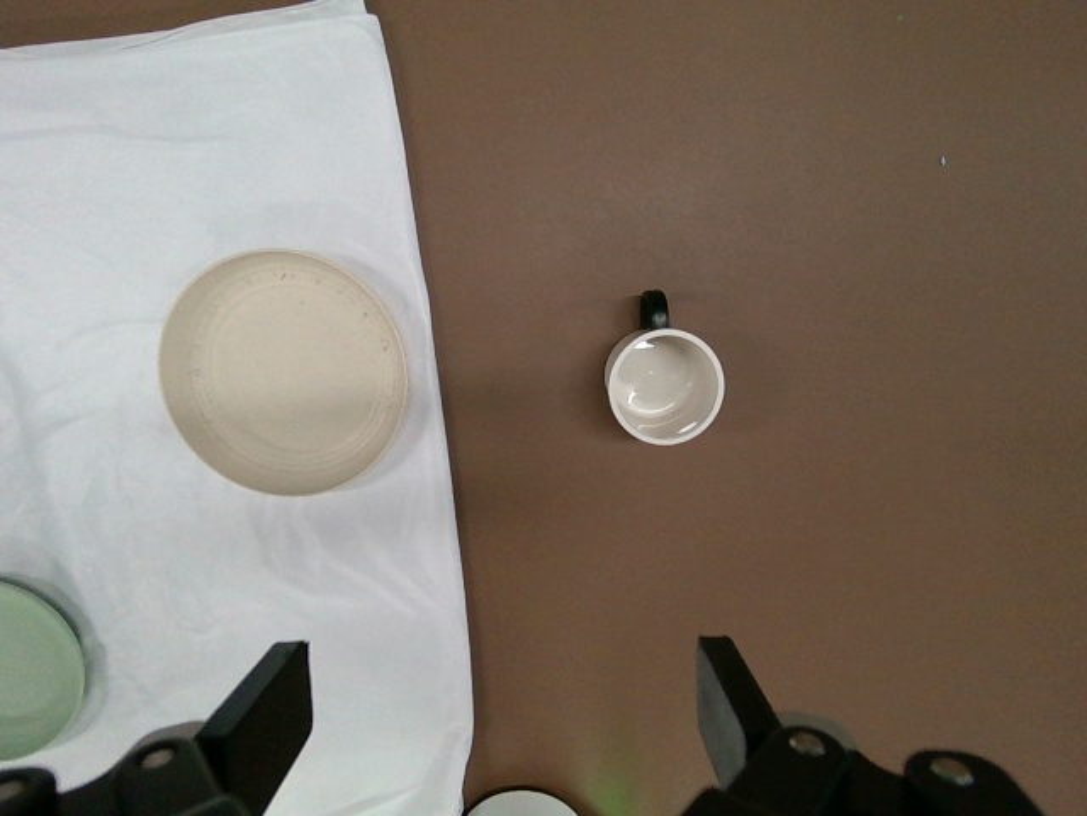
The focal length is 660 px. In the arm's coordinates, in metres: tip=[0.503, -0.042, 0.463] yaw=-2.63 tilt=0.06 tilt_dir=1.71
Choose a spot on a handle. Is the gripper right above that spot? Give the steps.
Handle: at (654, 305)
Going straight down, the gripper lands at: (542, 388)
Error right in the picture ≈ 0.098 m
Error up in the picture ≈ 0.078 m
Picture right, in the arm's axes = (cos(yaw), sin(yaw)) = (cos(-2.63), sin(-2.63)) = (-0.872, -0.490)
Picture up, in the arm's axes = (-sin(yaw), cos(yaw)) = (0.490, -0.872)
Move = error right × picture right + error up × picture up = 0.098 × (-0.872, -0.490) + 0.078 × (0.490, -0.872) = (-0.047, -0.116) m
Goal = tip + move = (0.503, -0.042) + (-0.047, -0.116) = (0.456, -0.158) m
Distance to move = √((-0.047)² + (-0.116)²) = 0.125 m
Lined up (within 0.02 m)? 0.125 ≥ 0.02, so no
